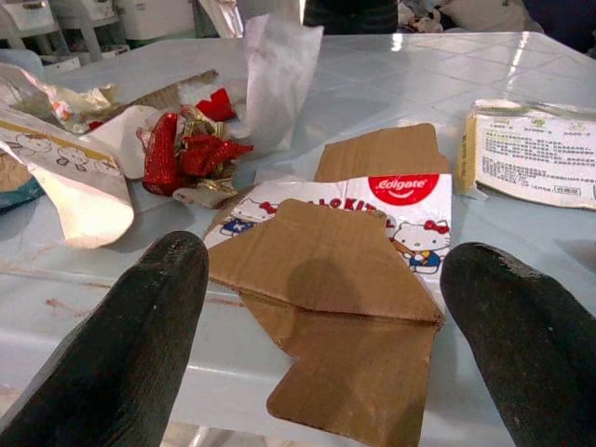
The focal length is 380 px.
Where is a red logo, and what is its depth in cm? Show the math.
Location: (396, 190)
Edges: (372, 191), (433, 189)
Span in the image = sqrt((433 - 372)^2 + (191 - 189)^2) = 61 px
Real span ≈ 3.0 cm
Distance = focal length * real span / span in the image = 380 * 3.0 / 61 = 18.7 cm
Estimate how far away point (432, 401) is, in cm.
11.5
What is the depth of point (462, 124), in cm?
31.0
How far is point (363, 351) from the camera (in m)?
0.122
